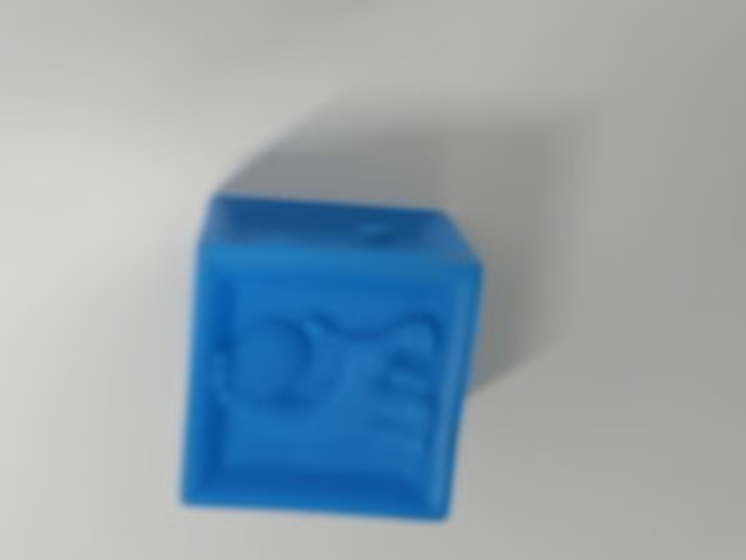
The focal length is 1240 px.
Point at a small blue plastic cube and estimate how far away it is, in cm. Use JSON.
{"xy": [336, 309], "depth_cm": 23.3}
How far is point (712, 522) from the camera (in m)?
0.30
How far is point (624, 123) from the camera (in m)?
0.27
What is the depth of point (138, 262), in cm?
28.0
